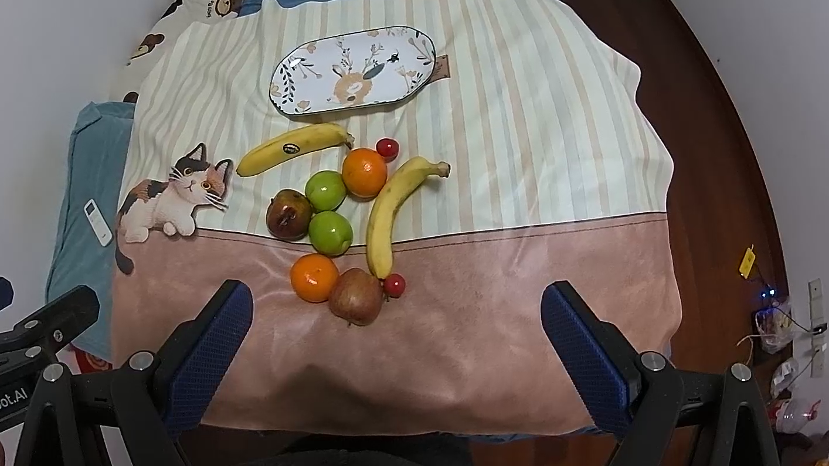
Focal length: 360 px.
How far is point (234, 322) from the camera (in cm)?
10.6
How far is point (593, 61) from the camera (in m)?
0.45
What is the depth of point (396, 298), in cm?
43.1
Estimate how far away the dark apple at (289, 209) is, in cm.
48.5
